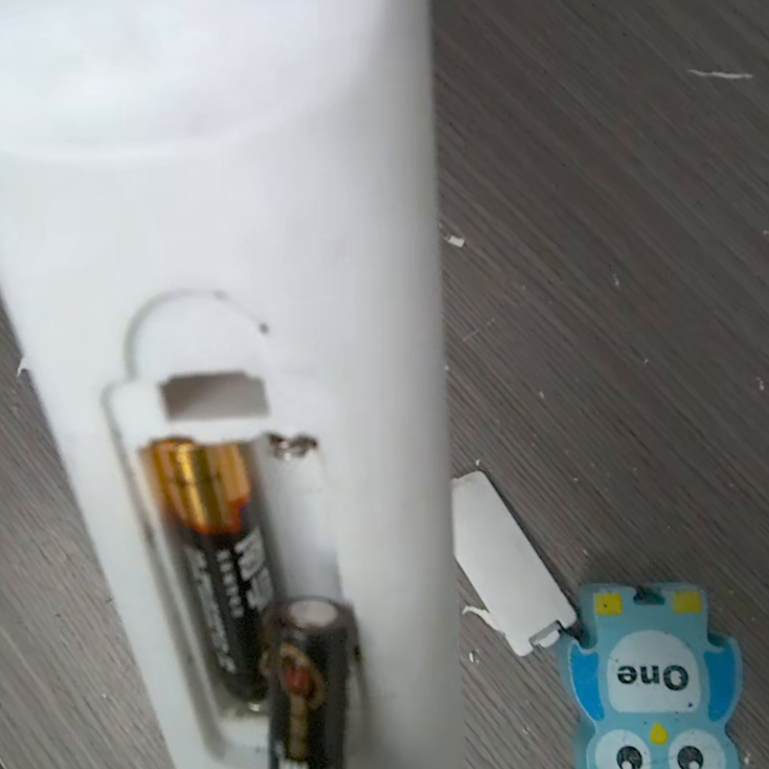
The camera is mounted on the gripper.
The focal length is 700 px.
I'm trying to tell which is farther from the camera, the blue owl block or the battery at pixel 200,471. the blue owl block
I'm curious how wide the battery at pixel 200,471 is. (Unit: meters) 0.011 metres
